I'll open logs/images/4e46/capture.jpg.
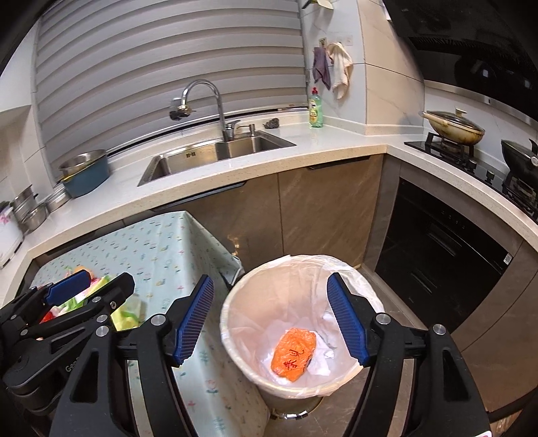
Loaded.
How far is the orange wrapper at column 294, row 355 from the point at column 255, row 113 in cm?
Just about 115.7 cm.
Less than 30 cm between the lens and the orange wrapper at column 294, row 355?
No
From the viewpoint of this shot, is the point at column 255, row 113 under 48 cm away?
No
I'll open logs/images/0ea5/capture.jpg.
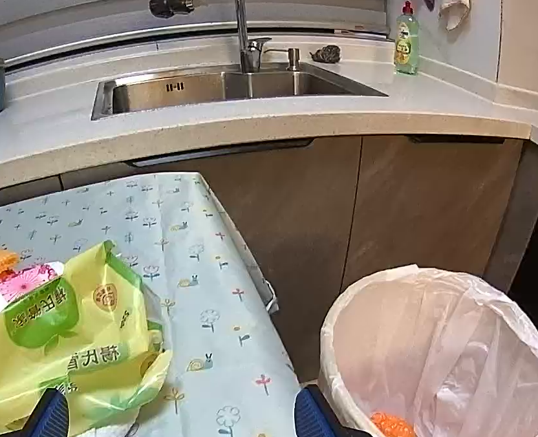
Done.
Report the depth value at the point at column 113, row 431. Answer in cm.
20.7 cm or so.
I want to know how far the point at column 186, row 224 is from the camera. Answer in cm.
That's 44.6 cm.
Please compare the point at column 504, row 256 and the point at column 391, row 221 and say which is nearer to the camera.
Going with the point at column 391, row 221.
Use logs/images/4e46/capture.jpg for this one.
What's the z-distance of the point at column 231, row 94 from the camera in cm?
Maybe 95.8 cm.
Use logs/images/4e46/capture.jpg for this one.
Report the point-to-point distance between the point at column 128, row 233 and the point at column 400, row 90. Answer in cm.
Straight line: 132.3 cm.
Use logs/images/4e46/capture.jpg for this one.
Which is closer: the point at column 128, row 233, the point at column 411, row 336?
That's the point at column 411, row 336.
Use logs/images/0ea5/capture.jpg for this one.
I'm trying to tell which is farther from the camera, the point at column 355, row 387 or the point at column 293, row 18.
The point at column 293, row 18, it's more distant.
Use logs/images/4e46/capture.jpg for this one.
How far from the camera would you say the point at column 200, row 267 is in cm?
It's 43.5 cm away.
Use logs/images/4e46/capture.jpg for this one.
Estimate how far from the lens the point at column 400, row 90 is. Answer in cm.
That's 75.8 cm.
